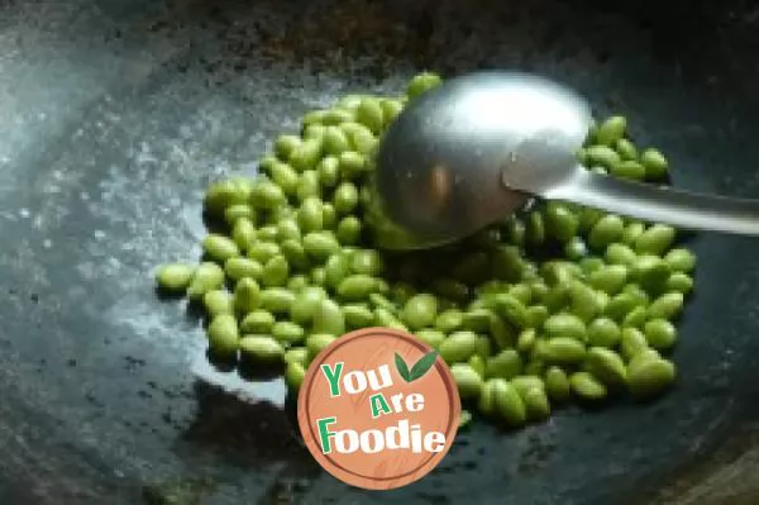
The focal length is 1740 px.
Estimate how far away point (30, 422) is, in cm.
50.7
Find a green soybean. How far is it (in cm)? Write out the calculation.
Pixel: (650, 377)
Opposite edges: (629, 387), (674, 367)
Apparent span = √((674 − 629)² + (387 − 367)²) = 49 px
Physical span ≈ 1.5 cm
Depth = focal length × physical span ÷ apparent span = 1740 × 1.5 ÷ 49 = 53.3 cm
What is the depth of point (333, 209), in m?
0.567
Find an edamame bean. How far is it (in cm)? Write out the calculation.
Pixel: (507, 403)
Opposite edges: (495, 379), (520, 425)
Apparent span = √((520 − 495)² + (425 − 379)²) = 52 px
Physical span ≈ 1.6 cm
Depth = focal length × physical span ÷ apparent span = 1740 × 1.6 ÷ 52 = 53.5 cm
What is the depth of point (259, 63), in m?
0.621
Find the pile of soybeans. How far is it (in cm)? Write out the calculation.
Pixel: (448, 296)
Opposite edges: (163, 266), (679, 311)
Apparent span = √((679 − 163)² + (311 − 266)²) = 518 px
Physical span ≈ 16.2 cm
Depth = focal length × physical span ÷ apparent span = 1740 × 16.2 ÷ 518 = 54.4 cm
